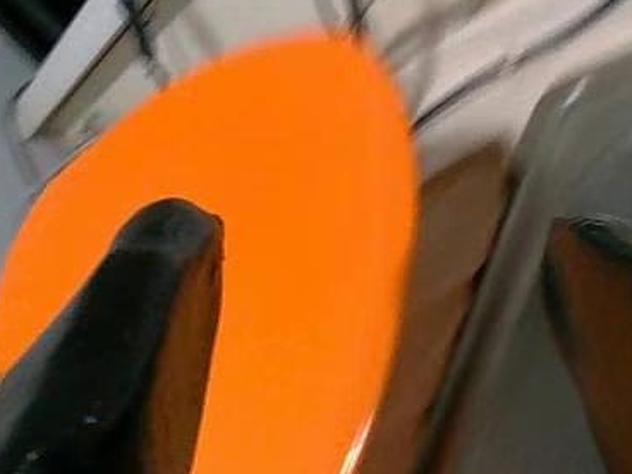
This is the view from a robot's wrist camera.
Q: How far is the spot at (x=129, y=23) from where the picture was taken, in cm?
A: 56.3 cm.
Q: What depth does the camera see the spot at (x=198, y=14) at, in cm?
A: Somewhere near 55.8 cm.
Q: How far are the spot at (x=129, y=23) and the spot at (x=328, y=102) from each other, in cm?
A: I'd say 38.3 cm.
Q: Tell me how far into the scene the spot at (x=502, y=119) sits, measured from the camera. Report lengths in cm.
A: 39.3 cm from the camera.
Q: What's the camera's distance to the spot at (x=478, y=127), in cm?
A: The camera is 40.8 cm from the spot at (x=478, y=127).
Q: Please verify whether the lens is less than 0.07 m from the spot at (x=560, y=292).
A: no
